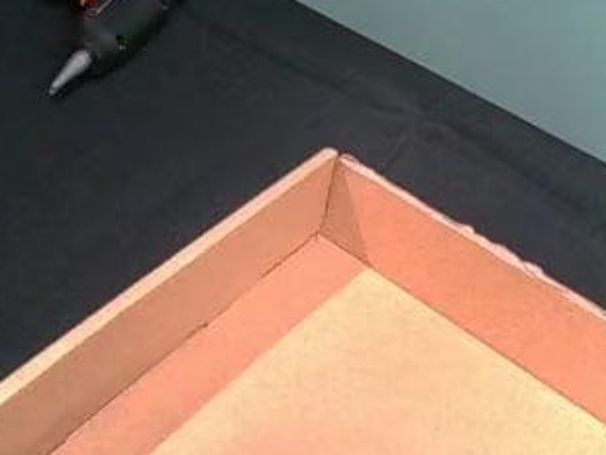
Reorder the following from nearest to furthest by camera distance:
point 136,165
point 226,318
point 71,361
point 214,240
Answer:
point 71,361
point 214,240
point 226,318
point 136,165

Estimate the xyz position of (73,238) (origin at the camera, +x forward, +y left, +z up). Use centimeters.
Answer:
(29.0, 8.8, -0.4)

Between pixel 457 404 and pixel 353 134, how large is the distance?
0.143m

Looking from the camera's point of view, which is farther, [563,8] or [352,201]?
[563,8]

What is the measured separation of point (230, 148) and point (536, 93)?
42.9 centimetres

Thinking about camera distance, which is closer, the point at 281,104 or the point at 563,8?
the point at 281,104

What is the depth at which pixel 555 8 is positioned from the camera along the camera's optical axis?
64.6 cm

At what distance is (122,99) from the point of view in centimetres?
35.4

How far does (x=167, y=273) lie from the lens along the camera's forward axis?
23.2 cm

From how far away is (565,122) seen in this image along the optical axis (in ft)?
2.260

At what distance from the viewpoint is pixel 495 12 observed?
68.1cm

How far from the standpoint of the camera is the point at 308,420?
0.248 meters

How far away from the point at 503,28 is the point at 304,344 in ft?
1.615

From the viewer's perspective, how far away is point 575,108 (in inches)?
26.66

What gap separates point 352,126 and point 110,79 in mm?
116

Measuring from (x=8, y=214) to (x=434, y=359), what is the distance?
169 mm

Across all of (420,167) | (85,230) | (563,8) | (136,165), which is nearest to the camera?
(85,230)

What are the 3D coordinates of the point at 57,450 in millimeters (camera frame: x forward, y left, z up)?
(225, 74, -67)

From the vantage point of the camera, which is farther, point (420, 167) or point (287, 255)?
point (420, 167)

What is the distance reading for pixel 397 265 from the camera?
11.44 inches

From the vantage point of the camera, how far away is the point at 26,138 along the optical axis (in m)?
0.325

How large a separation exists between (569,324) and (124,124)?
0.658 ft

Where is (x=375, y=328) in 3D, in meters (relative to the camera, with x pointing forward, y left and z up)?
(0.280, -0.025, -0.036)
